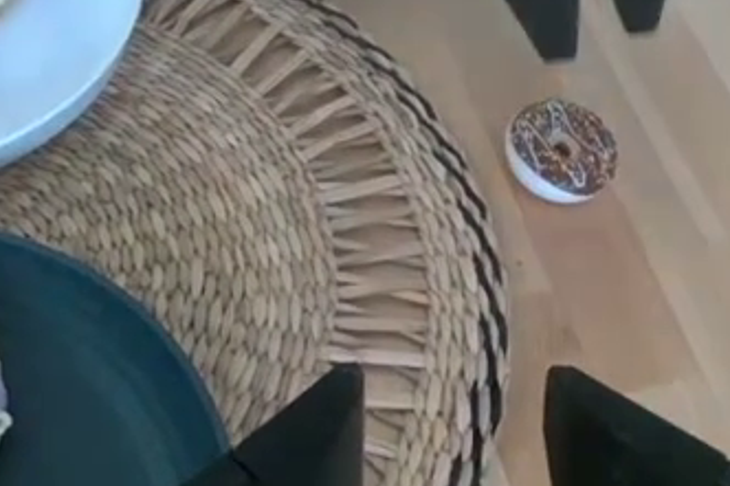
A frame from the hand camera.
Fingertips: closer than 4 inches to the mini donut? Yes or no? no
